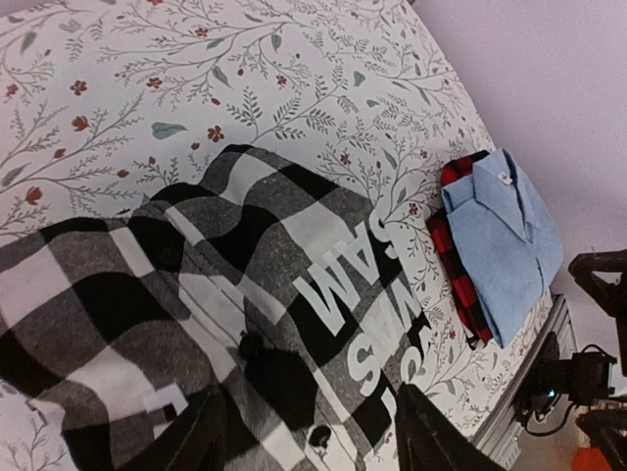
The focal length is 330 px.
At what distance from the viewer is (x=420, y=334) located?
225 millimetres

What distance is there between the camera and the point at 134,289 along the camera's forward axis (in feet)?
0.469

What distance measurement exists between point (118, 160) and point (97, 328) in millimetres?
173

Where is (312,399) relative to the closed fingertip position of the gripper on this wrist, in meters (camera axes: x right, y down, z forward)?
(0.000, 0.024, 0.044)

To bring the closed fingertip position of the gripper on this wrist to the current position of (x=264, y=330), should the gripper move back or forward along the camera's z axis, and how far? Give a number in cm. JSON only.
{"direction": "forward", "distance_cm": 4.7}

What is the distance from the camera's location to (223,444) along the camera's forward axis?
0.284ft

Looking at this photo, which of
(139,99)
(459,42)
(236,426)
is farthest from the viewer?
(459,42)

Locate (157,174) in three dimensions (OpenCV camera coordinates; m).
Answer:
(-0.129, -0.048, 0.259)

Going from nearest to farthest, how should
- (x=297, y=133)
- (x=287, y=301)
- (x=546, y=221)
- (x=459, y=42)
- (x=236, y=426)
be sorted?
(x=236, y=426)
(x=287, y=301)
(x=297, y=133)
(x=546, y=221)
(x=459, y=42)

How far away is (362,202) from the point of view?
0.722ft

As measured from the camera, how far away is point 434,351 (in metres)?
0.358

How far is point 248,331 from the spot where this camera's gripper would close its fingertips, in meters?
0.054

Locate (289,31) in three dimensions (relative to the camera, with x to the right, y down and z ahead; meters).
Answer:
(-0.026, -0.249, 0.368)

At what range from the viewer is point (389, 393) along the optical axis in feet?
0.609

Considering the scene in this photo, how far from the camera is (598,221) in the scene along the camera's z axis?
18.44 inches

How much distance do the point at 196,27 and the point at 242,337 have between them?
0.331 metres

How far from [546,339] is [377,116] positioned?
511 millimetres

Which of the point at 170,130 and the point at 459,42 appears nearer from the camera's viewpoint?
the point at 170,130

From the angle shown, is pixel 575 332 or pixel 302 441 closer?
pixel 302 441

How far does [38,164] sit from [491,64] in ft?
2.333

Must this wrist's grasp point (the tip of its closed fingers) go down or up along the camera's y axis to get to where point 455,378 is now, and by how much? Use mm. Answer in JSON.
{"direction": "down", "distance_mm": 133}

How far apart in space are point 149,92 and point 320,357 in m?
0.271

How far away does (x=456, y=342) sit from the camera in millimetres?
378

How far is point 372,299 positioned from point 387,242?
0.044m

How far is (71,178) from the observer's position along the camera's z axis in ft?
0.727

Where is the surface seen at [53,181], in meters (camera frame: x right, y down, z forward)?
(-0.208, -0.040, 0.214)

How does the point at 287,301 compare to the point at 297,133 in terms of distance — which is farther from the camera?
the point at 297,133
